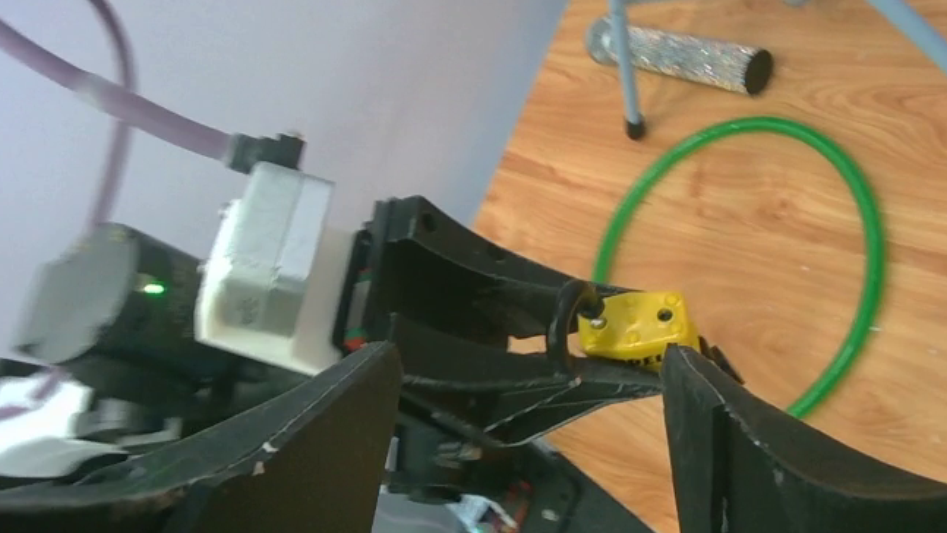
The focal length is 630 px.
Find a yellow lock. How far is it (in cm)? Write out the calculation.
Position in the image: (641, 324)
Endpoints: (638, 292), (638, 365)
Size in the image = 365 − 292 = 73 px
Physical size ≈ 3.0 cm
Distance from the camera = focal length × physical size / size in the image = 630 × 3.0 / 73 = 25.9 cm
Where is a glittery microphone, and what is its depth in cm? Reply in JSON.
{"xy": [728, 66], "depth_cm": 53.6}
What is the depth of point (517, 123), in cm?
81.4
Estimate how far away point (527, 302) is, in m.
0.265
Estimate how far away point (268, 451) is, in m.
0.084
